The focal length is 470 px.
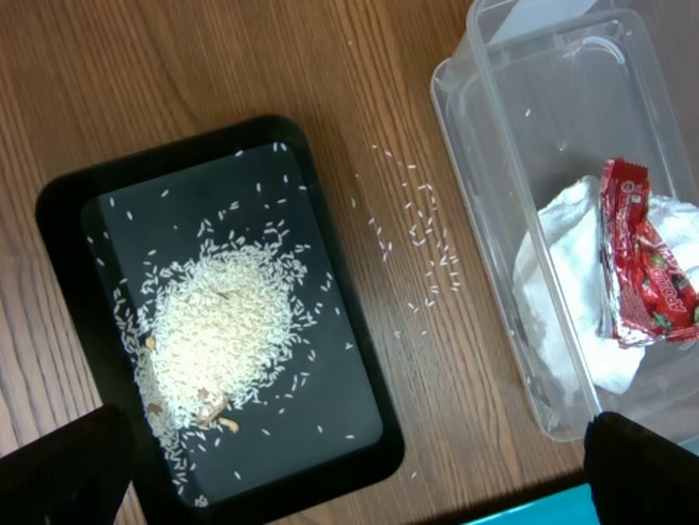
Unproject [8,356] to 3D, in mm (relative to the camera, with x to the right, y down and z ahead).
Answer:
(-252, 69, 353)

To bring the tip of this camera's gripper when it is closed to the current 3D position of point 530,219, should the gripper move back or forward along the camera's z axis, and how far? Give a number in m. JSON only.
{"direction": "forward", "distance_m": 0.191}

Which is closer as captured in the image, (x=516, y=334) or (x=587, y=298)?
(x=587, y=298)

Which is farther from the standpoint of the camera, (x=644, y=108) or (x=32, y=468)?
(x=644, y=108)

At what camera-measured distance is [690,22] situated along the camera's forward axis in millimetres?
335

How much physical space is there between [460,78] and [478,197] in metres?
0.093

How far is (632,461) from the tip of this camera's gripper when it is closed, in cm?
4.9

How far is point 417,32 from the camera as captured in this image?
0.373 meters

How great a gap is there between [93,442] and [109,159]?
0.323 m

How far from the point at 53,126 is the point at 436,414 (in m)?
0.366

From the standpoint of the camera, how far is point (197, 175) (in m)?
0.358

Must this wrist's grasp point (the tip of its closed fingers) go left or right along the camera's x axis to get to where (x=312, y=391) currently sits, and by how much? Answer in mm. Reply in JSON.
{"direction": "left", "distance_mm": 30}

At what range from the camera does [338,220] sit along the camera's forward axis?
14.57 inches

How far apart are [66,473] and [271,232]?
0.294m

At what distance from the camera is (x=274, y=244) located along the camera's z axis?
363 mm

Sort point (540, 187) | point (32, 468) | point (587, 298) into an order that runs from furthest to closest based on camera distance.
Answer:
point (540, 187)
point (587, 298)
point (32, 468)

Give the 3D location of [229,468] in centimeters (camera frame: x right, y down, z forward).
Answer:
(-9.2, 15.9, 36.5)

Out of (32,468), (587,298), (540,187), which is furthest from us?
(540,187)

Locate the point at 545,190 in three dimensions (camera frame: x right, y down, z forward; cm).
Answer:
(15.9, -5.8, 37.9)

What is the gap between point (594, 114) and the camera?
382 millimetres

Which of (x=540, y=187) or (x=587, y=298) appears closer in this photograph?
(x=587, y=298)

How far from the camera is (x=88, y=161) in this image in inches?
13.98

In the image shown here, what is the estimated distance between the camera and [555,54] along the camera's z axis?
0.376 m

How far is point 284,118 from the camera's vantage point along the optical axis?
0.342m

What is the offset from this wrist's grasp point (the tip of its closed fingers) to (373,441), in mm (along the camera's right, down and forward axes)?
(17, 107, 279)

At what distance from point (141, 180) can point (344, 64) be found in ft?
0.579

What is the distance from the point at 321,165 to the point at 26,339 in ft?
0.834
